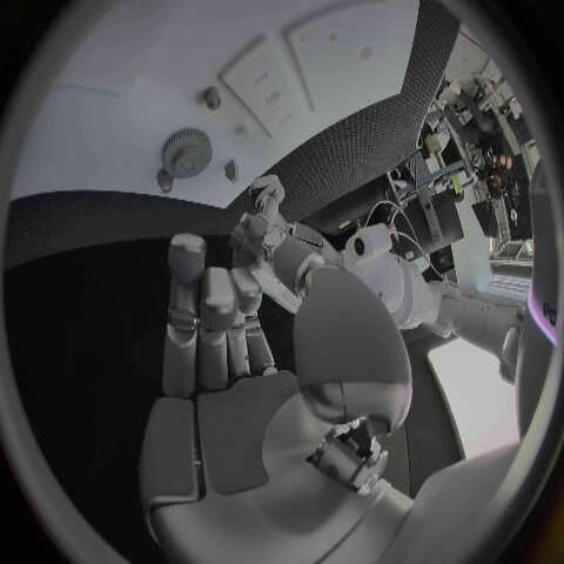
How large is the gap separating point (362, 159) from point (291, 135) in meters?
0.261

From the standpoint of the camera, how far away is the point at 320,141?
23.6 centimetres

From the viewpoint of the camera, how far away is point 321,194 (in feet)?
1.613

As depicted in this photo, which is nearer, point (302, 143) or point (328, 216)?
point (302, 143)

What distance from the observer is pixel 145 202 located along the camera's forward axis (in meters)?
0.176

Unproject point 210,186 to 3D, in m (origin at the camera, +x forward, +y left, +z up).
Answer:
(0.230, 0.109, 0.126)

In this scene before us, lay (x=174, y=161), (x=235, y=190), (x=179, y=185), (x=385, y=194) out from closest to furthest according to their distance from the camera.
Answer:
(x=174, y=161) < (x=179, y=185) < (x=235, y=190) < (x=385, y=194)

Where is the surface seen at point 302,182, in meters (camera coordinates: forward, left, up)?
(0.367, -0.063, 0.200)

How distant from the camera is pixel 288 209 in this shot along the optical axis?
19.85 inches

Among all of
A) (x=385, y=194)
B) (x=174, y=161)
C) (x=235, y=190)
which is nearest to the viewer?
(x=174, y=161)

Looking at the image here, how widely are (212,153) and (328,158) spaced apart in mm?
251

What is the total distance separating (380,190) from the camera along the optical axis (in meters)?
1.074

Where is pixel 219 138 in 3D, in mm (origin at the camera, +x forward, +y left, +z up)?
(154, 70, 139)

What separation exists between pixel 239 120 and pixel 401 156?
52.3 centimetres

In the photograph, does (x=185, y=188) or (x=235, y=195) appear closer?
(x=185, y=188)

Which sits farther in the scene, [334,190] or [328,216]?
[328,216]

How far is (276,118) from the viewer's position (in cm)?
15.9

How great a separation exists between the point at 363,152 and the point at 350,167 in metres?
0.062

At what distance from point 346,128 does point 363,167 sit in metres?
0.226

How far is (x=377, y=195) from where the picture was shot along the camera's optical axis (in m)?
1.099

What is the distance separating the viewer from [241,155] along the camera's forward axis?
0.200 m

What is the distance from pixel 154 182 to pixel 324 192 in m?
0.475

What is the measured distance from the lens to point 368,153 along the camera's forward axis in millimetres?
313
